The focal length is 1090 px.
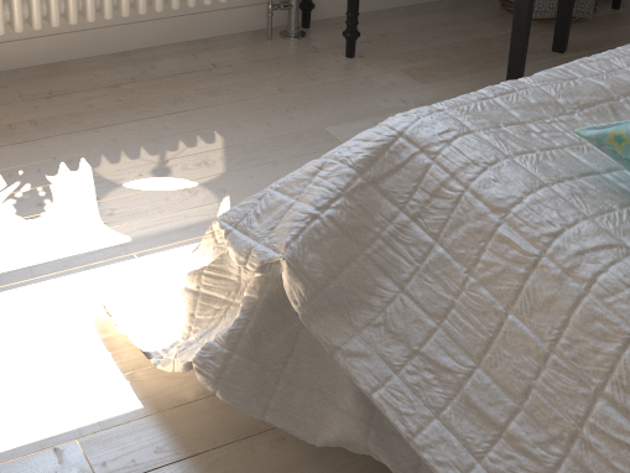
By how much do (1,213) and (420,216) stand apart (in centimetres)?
109

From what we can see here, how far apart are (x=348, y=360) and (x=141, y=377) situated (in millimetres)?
496

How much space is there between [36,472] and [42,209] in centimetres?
76

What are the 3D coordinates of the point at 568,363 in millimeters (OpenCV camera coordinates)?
(286, 141, 1269)

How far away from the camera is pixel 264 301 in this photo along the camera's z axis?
159cm

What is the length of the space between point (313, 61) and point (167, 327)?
1.36 metres

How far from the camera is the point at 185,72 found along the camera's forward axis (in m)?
2.91

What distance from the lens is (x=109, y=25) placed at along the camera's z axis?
9.73 feet

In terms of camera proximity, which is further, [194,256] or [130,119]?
[130,119]

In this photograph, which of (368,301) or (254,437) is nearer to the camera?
(368,301)

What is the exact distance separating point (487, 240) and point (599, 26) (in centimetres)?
217

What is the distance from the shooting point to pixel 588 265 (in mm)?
1274

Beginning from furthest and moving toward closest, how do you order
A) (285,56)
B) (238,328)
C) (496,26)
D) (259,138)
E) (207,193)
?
(496,26), (285,56), (259,138), (207,193), (238,328)

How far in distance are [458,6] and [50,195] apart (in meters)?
1.66

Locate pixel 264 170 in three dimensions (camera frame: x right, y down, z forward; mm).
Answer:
(-114, -149, 2458)

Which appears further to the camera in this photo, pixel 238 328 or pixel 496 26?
pixel 496 26

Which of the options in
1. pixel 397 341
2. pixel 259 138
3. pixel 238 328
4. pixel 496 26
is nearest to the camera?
pixel 397 341

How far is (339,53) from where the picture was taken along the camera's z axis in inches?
121

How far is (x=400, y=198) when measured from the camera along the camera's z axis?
153cm

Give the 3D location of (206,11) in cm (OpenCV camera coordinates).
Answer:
(-31, -65, 310)

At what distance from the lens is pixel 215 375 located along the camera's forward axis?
62.2 inches

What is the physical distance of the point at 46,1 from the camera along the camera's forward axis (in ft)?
8.91

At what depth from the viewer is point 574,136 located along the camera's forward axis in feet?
4.97
